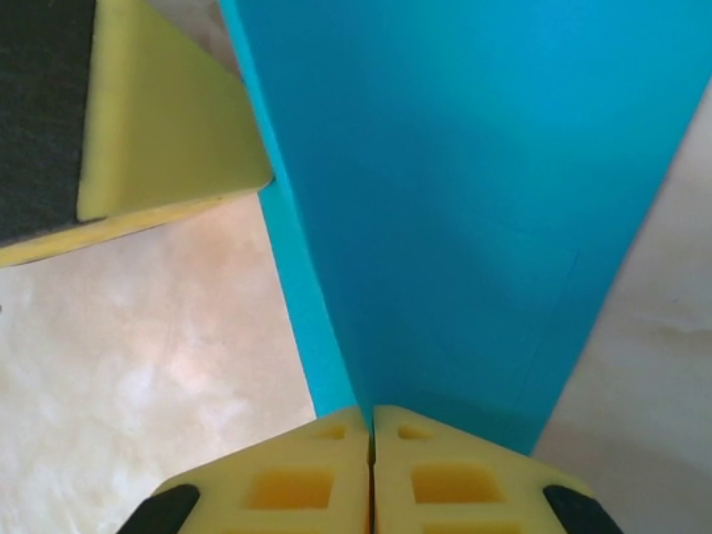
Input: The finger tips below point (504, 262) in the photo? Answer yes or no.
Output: Yes
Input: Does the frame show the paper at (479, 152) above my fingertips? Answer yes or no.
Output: Yes
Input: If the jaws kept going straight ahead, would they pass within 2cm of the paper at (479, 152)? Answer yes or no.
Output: No
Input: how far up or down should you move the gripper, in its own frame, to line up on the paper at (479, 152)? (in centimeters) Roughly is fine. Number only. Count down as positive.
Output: -4
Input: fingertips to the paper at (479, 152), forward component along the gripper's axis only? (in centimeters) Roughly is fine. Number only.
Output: 3
